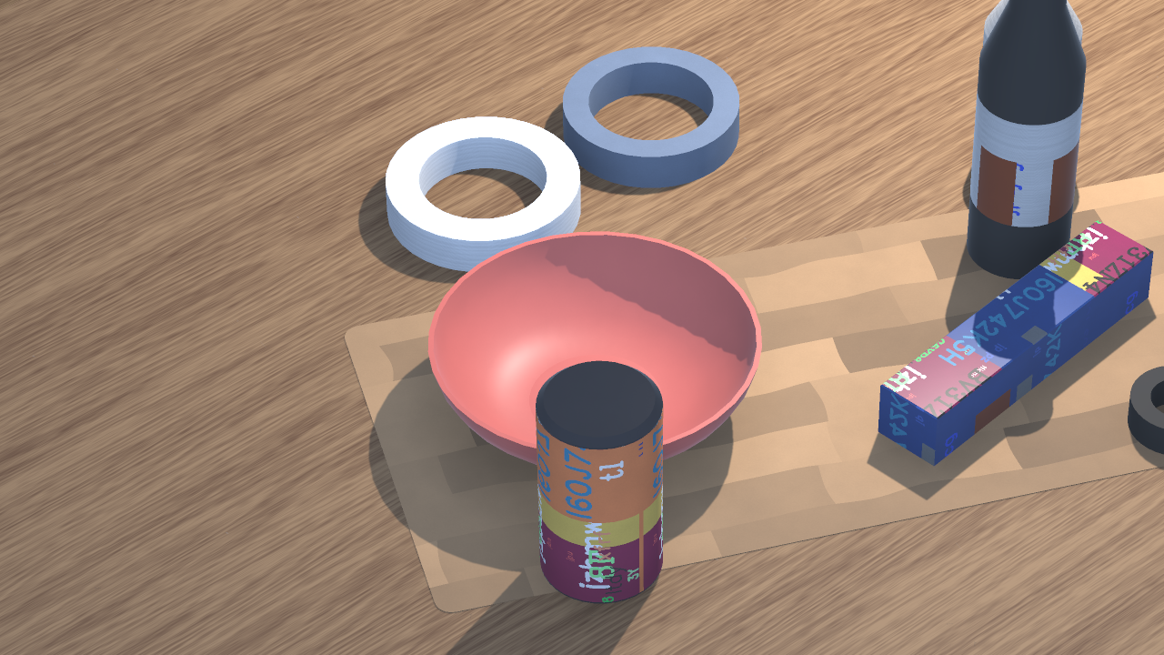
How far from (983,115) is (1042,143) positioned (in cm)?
3.7

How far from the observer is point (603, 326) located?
2.189m

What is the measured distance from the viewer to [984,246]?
2.223m

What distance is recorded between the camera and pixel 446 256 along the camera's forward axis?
223.7 cm

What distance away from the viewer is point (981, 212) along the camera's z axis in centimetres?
221.0

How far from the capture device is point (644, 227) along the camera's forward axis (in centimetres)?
226.7

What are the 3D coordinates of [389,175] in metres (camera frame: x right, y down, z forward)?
(-0.114, -0.090, 2.269)

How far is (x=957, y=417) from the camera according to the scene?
2103 mm

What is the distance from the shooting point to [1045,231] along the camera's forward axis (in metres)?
2.206

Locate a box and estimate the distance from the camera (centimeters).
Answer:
(1014, 342), 213.2 centimeters

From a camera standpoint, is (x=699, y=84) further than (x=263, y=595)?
Yes

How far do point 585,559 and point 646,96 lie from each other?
440mm

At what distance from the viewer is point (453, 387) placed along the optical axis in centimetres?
212.4

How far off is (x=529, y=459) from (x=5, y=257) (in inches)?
14.90

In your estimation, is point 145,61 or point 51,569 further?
point 145,61

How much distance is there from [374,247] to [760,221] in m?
0.230

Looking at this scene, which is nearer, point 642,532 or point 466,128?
point 642,532

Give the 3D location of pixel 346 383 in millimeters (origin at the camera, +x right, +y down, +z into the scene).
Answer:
(-133, 32, 2169)
